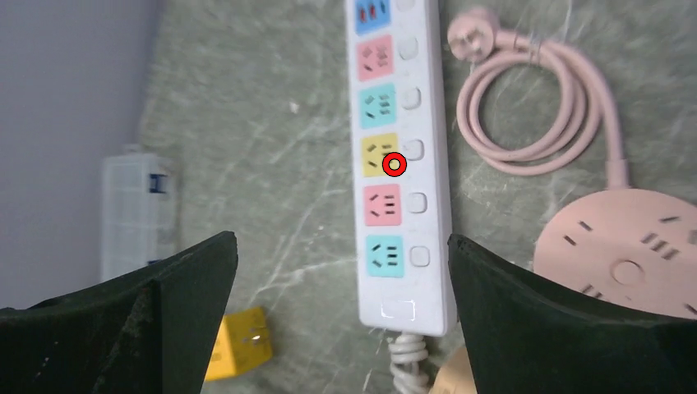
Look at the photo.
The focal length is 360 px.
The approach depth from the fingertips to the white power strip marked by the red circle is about thirteen centimetres.
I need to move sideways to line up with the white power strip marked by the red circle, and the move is four centimetres to the right.
